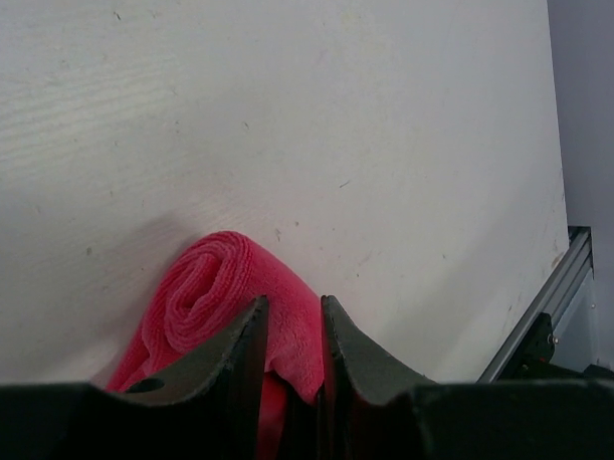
1. How much farther into the scene does the point at <576, 286> lie than the point at <466, 210>? A rough figure will do.
22 centimetres
2. What's the distance from my viewpoint to the point at <241, 220>? A rough figure will do.
22 centimetres
3. How far off is the point at <425, 225> from whoever took this picture? A rough figure will do.
33 centimetres
4. Is the distance from the camera to the point at <554, 332> smaller than the distance from the camera to the point at <340, 37>?
No
